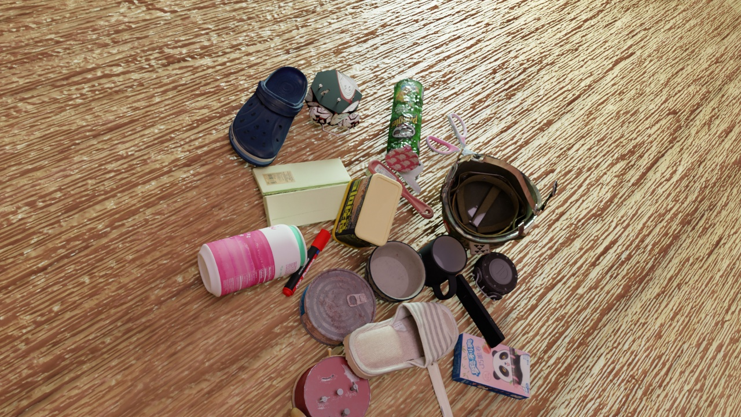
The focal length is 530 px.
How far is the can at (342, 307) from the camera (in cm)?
93.4
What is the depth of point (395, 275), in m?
0.964
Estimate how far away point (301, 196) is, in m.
0.989
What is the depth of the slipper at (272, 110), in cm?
103.2
